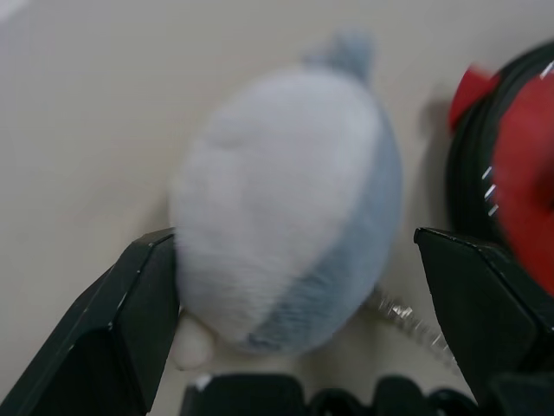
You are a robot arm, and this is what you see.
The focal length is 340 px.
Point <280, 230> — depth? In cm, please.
7.6
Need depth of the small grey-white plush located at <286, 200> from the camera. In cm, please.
7.7
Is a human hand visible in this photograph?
No, none is visible.
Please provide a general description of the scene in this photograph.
A rounded, fluffy object in white and grey-blue rests on a pale surface between the dark jaws of a gripper. A silvery chain or cord lies beside it, and a red and black object is partly visible at the right edge. The image is somewhat blurred.
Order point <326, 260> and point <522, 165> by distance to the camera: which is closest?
point <326, 260>
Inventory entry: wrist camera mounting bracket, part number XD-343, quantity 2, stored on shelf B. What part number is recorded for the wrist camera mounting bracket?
XD-343
